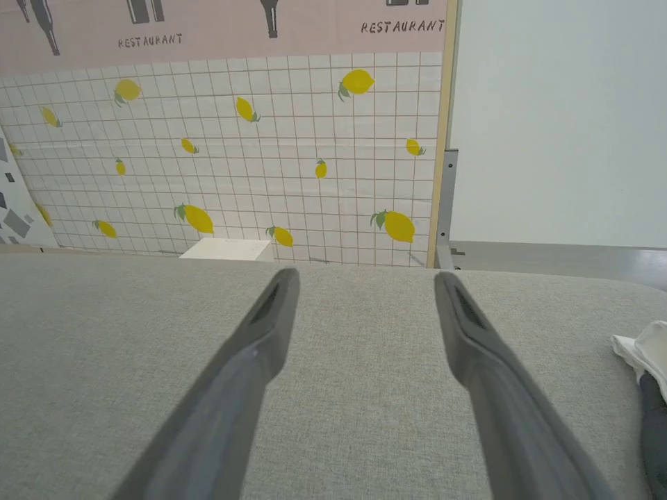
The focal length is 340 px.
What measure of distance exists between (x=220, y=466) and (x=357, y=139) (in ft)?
2.769

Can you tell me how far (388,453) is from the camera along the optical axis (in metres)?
0.220

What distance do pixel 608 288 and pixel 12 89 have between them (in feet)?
4.760

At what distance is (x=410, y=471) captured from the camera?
8.24 inches

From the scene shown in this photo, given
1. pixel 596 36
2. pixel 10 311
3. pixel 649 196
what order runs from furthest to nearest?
pixel 649 196
pixel 596 36
pixel 10 311

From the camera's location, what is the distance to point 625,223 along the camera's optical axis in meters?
0.946

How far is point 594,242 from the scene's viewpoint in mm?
994

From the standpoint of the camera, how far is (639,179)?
88.6 cm

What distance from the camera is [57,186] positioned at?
1112 millimetres

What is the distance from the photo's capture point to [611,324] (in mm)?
317

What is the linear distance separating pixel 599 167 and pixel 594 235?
0.691 ft

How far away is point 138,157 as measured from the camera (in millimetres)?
997

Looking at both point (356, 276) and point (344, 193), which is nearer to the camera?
point (356, 276)

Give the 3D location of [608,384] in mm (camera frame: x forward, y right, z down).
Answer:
(252, 217, 106)

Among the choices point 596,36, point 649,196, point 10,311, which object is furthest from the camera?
point 649,196

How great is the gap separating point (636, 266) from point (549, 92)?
0.628m

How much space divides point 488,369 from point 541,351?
10.58 inches

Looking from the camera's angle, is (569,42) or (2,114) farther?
(2,114)

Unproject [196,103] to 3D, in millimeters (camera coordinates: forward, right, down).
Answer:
(886, -345, -372)

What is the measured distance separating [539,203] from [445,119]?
43.7cm

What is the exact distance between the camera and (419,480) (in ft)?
0.669

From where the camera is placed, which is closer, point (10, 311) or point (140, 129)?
point (10, 311)

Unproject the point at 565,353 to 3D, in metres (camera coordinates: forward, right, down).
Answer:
(0.284, 0.202, 0.090)
